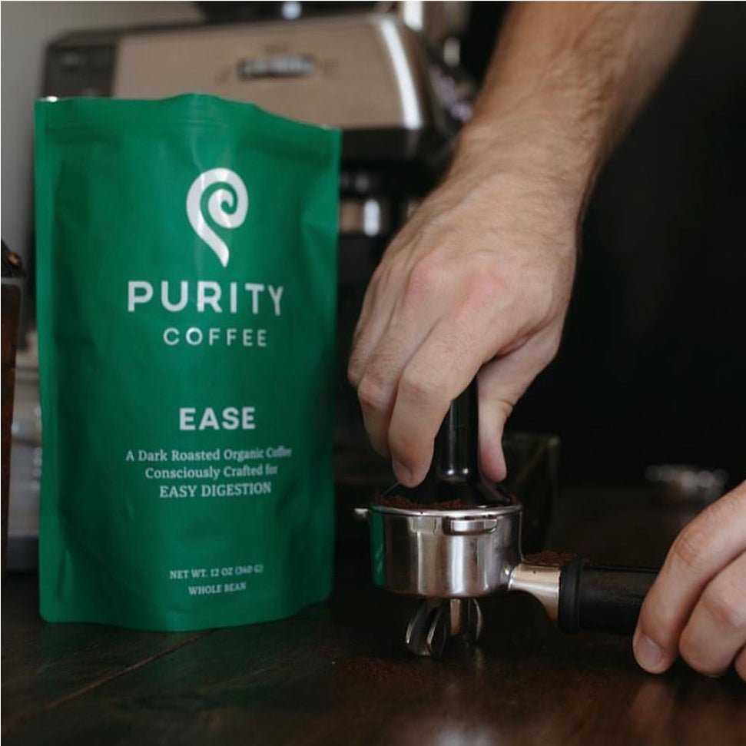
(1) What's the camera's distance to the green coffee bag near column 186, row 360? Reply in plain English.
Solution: Roughly 71.0cm.
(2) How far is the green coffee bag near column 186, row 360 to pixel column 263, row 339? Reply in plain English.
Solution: Estimated: 3.9cm.
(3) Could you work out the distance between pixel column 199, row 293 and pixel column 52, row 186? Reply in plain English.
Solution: Somewhere around 8.7cm.
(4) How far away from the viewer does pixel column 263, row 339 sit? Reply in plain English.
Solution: Looks like 73.1cm.
